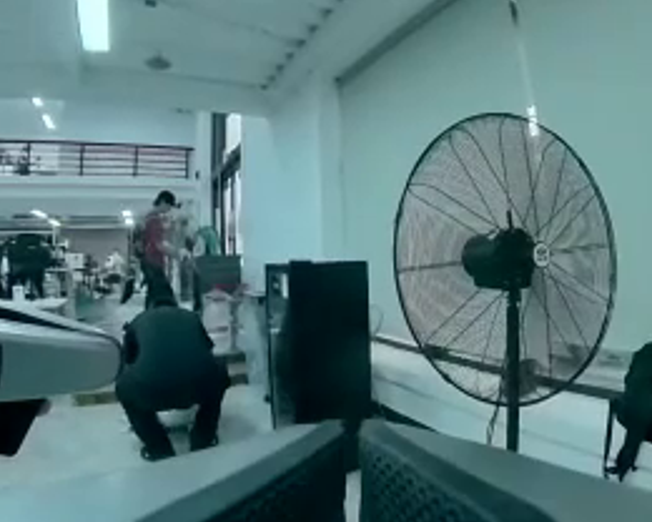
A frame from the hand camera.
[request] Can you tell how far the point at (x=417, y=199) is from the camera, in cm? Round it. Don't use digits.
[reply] One hundred one centimetres
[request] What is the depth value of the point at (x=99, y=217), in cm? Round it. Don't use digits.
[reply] Four hundred ninety-three centimetres
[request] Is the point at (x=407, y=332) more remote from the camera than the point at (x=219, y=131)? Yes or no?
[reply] No
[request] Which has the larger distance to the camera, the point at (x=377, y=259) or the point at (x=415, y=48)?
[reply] The point at (x=377, y=259)
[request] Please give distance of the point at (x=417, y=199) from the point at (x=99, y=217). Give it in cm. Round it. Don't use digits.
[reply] Five hundred twenty-four centimetres
